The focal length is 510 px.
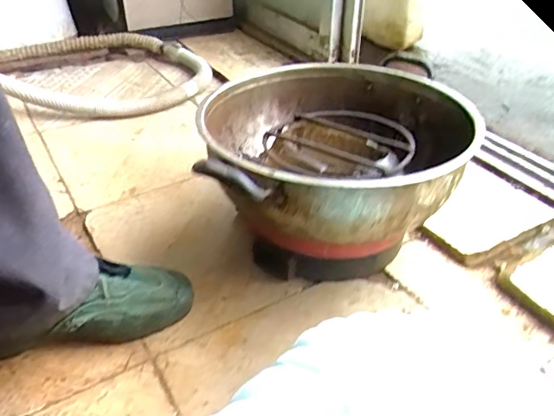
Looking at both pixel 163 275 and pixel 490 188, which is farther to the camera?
pixel 490 188

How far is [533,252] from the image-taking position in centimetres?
65.7

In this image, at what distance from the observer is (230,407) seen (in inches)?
15.90

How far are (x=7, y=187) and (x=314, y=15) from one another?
0.822 metres

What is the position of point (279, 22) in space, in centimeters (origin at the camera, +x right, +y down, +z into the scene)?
(0.5, -40.9, 112.0)

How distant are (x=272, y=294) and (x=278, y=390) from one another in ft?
0.670

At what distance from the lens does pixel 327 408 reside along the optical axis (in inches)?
16.04

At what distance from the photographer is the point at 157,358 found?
1.776 feet

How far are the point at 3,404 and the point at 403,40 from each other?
0.912m

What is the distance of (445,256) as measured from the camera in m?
0.671

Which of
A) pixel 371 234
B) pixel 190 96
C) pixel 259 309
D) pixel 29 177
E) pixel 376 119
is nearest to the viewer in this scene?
pixel 29 177

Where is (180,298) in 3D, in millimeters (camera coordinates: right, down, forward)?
(-107, 101, 562)

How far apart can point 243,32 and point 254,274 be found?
2.681 ft

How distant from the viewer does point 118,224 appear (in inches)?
29.35

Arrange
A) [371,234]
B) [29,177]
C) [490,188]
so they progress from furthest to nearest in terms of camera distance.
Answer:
[490,188] → [371,234] → [29,177]

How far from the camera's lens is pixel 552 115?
2.848ft

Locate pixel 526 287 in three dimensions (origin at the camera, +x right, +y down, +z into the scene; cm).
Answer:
(30.5, 9.7, 62.2)

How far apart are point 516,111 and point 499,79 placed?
7.2cm

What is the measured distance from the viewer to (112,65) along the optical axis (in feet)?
3.844

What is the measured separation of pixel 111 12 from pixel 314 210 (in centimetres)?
104.1

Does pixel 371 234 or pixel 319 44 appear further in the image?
pixel 319 44

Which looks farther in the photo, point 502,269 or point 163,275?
point 502,269

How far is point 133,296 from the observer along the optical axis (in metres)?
0.543
